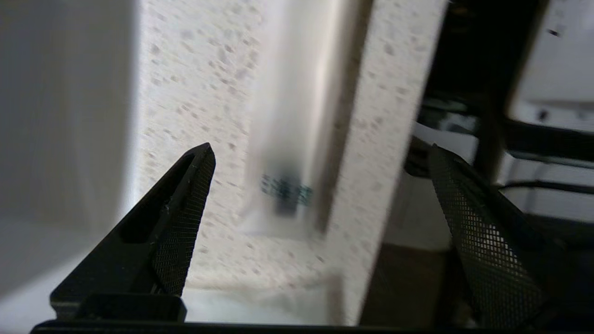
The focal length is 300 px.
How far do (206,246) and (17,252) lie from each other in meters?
0.22

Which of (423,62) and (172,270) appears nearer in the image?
(172,270)

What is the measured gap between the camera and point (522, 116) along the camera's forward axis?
0.853 feet

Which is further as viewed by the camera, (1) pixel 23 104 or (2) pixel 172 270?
(1) pixel 23 104

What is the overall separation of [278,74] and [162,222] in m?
0.08

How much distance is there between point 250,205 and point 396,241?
0.98m

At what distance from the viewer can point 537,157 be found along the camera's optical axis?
26.3 centimetres

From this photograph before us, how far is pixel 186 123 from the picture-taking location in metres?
0.14

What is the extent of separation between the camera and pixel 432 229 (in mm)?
920

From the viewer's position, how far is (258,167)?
5.53 inches

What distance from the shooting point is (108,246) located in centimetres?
7.0

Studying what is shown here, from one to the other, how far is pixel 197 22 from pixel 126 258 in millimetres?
102

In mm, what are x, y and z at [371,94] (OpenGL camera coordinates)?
(33, 34, -134)

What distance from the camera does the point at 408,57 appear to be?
129 mm

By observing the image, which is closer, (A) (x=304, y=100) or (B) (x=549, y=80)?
(A) (x=304, y=100)

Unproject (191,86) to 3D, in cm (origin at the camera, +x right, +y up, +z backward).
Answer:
(-4.7, 3.8, -13.5)

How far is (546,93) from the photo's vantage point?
0.768 ft
